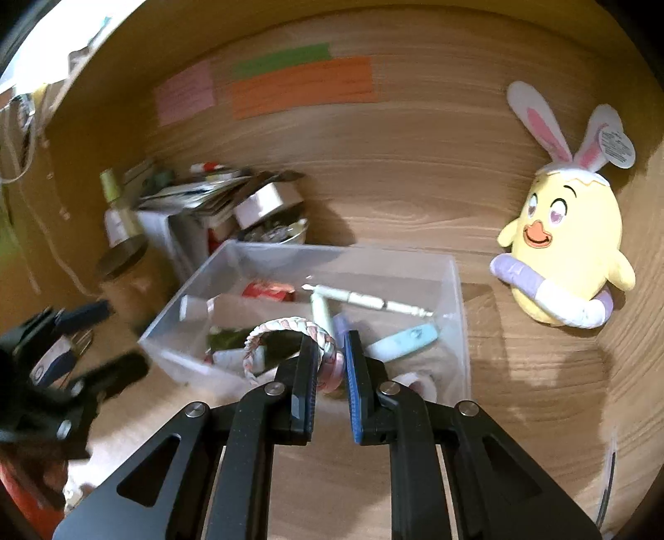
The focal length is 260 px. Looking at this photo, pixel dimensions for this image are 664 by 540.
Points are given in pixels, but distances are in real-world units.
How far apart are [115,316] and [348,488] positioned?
432mm

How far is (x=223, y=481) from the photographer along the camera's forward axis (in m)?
0.04

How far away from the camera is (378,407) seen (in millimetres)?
74

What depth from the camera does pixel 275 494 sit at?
0.14 meters

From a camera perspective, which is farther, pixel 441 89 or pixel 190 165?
pixel 190 165

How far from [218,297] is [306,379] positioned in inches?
7.13

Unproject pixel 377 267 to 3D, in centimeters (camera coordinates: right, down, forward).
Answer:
(5.1, -0.8, 25.7)

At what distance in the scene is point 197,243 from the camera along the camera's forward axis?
318mm

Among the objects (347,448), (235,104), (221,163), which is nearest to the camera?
(347,448)

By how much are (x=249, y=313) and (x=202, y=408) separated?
182 mm

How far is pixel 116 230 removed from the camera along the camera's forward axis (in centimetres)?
27.7

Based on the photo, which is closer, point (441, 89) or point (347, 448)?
point (347, 448)

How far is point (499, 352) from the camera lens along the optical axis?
0.21 m

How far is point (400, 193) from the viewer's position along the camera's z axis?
328 mm

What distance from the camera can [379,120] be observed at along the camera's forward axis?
27.4 centimetres

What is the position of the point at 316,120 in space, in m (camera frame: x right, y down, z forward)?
(-0.015, -0.206, 0.297)

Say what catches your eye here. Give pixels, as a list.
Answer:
- clear bin (456, 299)
- braided bracelet (290, 332)

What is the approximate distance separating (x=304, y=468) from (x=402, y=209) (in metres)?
0.33
